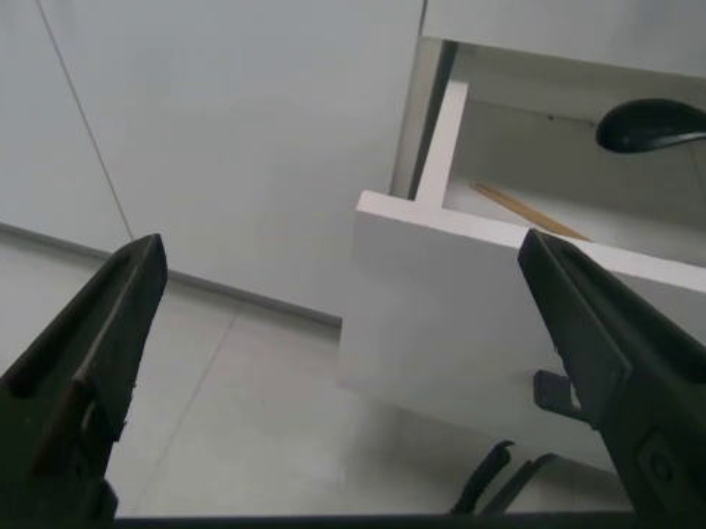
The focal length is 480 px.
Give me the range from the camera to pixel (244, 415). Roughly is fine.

27 inches

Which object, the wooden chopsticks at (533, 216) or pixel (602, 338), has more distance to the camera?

the wooden chopsticks at (533, 216)

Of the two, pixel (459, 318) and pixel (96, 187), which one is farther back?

pixel (96, 187)

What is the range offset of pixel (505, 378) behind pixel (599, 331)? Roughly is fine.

9 inches

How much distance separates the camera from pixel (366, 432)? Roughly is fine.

27 inches

